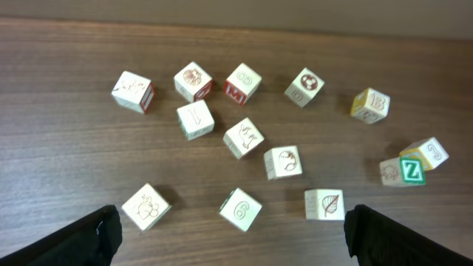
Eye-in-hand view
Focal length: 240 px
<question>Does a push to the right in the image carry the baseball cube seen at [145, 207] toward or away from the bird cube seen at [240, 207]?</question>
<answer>toward</answer>
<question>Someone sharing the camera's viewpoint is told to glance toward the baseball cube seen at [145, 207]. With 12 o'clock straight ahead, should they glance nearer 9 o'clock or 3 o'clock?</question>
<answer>9 o'clock</answer>
